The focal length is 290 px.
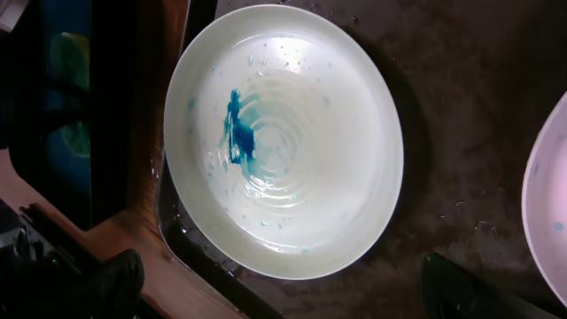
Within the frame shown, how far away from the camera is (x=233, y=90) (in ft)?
0.716

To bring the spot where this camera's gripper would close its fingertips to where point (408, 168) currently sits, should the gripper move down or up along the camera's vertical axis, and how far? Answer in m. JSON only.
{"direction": "up", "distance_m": 0.029}

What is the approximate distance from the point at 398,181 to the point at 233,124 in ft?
0.419

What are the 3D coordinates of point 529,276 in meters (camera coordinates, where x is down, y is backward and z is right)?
(0.063, -0.152, 0.133)

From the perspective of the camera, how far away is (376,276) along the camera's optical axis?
19.5 centimetres

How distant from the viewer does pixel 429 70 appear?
0.154 metres

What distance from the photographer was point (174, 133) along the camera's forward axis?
0.242 meters

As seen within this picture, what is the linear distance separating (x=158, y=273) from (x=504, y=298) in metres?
0.343

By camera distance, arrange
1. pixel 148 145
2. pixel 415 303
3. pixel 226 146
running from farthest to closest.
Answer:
1. pixel 148 145
2. pixel 226 146
3. pixel 415 303

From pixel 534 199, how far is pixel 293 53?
15.0cm

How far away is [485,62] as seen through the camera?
142 millimetres

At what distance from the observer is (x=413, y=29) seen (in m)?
0.154

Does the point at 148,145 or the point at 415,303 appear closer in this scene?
the point at 415,303

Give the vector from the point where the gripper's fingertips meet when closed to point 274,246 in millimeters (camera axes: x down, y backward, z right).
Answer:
(35, -133, -5)

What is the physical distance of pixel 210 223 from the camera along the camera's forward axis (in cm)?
24.6

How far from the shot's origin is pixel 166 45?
0.811 feet

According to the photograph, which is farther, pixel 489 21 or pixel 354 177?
pixel 354 177

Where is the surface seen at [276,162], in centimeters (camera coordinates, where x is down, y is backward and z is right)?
(0.3, -21.2, -0.3)

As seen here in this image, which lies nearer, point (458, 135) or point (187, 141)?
point (458, 135)

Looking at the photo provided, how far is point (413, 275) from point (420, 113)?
102 millimetres

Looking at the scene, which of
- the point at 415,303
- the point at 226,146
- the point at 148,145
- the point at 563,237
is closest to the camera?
the point at 563,237

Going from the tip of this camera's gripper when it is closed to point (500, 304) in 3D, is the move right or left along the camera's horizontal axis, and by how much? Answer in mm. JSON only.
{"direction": "right", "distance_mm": 48}

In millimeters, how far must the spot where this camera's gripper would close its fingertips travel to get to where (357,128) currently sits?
109

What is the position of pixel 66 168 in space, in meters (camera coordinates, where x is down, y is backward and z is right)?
(0.014, -0.376, -0.283)

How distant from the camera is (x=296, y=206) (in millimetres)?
212

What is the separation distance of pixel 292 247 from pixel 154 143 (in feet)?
0.556

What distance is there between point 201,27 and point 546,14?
8.04 inches
